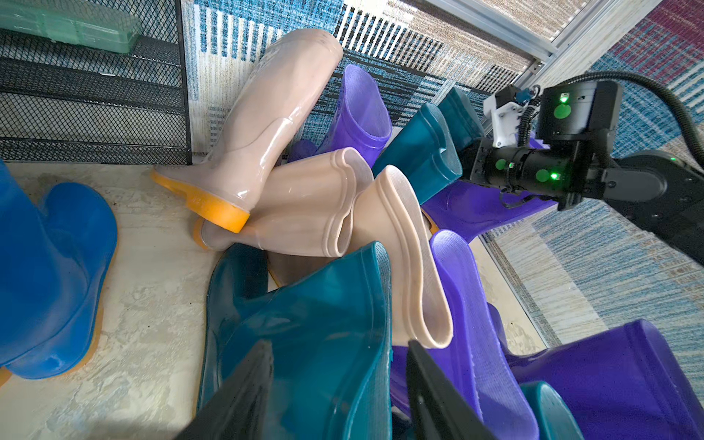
Which is nearer to the fingertips of the gripper, the beige boot located at column 221, row 185 or the green tray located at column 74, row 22?
=> The beige boot
